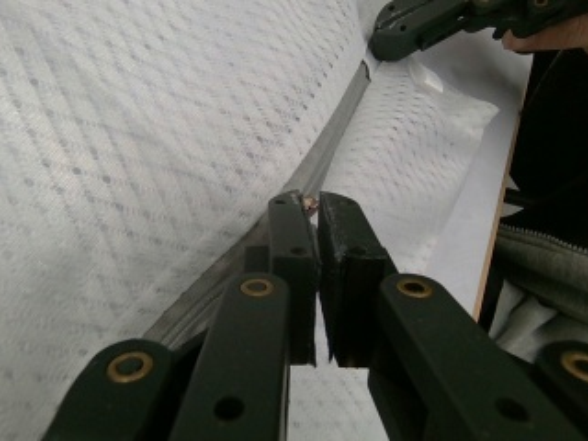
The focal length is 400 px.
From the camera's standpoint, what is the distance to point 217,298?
11.5 centimetres

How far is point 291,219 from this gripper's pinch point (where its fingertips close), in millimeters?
18

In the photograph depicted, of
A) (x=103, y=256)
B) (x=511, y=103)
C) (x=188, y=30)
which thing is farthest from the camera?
(x=511, y=103)

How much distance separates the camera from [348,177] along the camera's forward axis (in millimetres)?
166

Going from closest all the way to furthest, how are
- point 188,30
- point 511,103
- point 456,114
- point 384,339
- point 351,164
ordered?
point 384,339, point 188,30, point 351,164, point 456,114, point 511,103

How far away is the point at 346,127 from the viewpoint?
0.18 metres

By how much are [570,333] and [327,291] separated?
337mm

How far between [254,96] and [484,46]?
210 millimetres

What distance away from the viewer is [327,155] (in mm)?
166

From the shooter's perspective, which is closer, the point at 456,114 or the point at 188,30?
the point at 188,30

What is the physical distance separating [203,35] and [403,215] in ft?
0.36

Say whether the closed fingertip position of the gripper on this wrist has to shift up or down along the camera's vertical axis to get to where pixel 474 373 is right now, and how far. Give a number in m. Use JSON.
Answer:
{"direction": "down", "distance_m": 0.018}

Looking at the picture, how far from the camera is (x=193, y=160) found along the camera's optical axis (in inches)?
5.05

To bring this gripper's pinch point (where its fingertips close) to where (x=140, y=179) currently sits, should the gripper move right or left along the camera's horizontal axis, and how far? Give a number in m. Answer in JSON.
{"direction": "left", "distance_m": 0.049}

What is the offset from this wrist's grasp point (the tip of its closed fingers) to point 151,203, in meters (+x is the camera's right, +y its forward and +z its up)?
(-0.046, 0.005, 0.007)

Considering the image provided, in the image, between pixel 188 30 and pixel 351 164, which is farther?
pixel 351 164

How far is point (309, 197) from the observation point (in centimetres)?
14.8

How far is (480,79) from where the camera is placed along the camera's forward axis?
0.878ft

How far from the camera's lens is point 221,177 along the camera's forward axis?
133 millimetres

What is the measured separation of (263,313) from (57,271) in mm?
64

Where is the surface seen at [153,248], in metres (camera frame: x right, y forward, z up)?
(-0.041, 0.114, -0.008)

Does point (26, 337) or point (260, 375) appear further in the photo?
point (26, 337)

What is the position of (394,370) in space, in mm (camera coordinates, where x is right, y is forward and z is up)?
(18, 73, -27)

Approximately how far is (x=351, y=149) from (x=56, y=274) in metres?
0.12

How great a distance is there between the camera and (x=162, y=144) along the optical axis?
0.403 feet

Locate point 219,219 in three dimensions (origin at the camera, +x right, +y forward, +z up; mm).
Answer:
(-24, 129, 0)

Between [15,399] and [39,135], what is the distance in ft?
0.22
